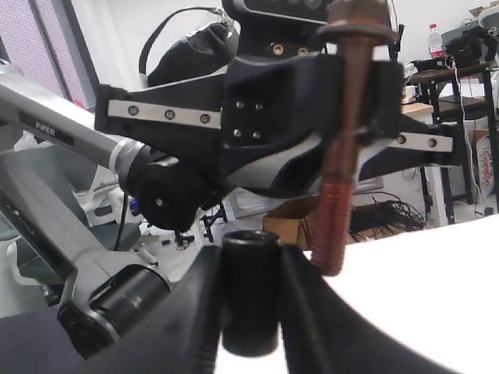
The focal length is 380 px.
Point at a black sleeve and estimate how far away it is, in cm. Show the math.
Location: (251, 291)
Opposite edges: (250, 230), (250, 356)
Size in pixels = 356 − 230 = 126 px
True size ≈ 3.4 cm
Distance from the camera = focal length × true size ÷ size in pixels = 380 × 3.4 ÷ 126 = 10.3 cm
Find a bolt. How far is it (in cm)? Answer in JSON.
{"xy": [347, 148], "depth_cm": 10.2}
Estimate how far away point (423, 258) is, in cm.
58.5
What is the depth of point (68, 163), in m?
2.367
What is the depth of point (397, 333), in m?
0.455
